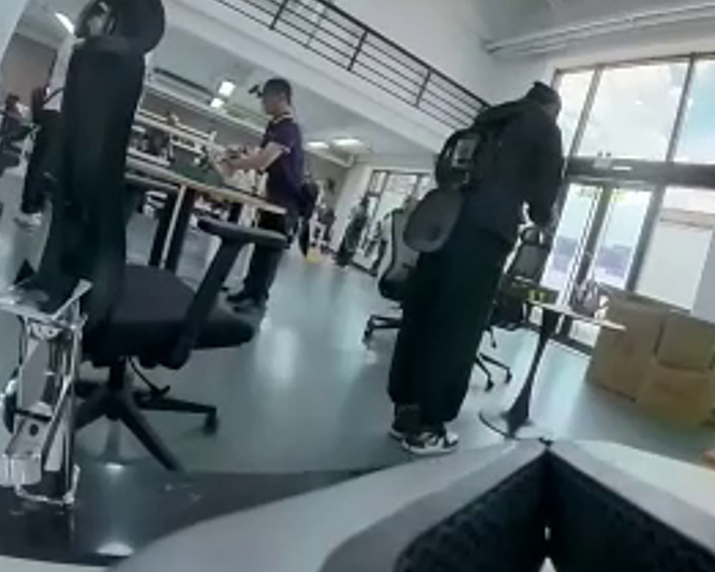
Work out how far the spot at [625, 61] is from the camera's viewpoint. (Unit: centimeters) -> Approximately 450.6 centimeters.
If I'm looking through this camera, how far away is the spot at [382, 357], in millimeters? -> Approximately 2877 millimeters.
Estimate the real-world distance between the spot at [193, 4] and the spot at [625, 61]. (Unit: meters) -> My estimate is 5.839 meters.
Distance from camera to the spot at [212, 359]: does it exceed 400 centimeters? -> nope
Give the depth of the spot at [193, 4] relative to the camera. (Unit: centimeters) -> 462.6 centimeters, roughly.
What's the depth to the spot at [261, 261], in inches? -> Its depth is about 117.6 inches.
